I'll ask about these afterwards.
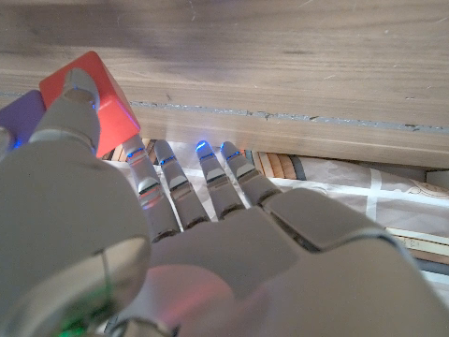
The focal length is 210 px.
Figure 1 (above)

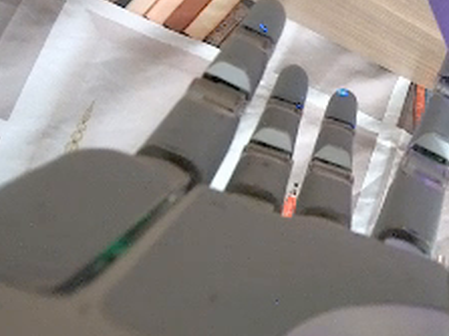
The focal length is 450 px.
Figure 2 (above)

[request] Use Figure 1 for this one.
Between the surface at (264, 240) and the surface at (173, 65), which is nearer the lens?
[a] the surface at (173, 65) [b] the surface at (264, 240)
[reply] [b]
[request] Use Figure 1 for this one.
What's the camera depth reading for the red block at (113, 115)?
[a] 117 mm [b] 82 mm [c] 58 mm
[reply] [a]
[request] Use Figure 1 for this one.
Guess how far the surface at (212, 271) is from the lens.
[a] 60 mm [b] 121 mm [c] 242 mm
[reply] [a]
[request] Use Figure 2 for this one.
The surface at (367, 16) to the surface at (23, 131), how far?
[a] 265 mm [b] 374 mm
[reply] [b]
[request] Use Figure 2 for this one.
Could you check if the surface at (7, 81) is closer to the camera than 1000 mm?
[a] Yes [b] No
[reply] [a]
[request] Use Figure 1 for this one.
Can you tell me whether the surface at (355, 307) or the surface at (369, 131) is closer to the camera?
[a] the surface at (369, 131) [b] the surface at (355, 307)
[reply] [b]
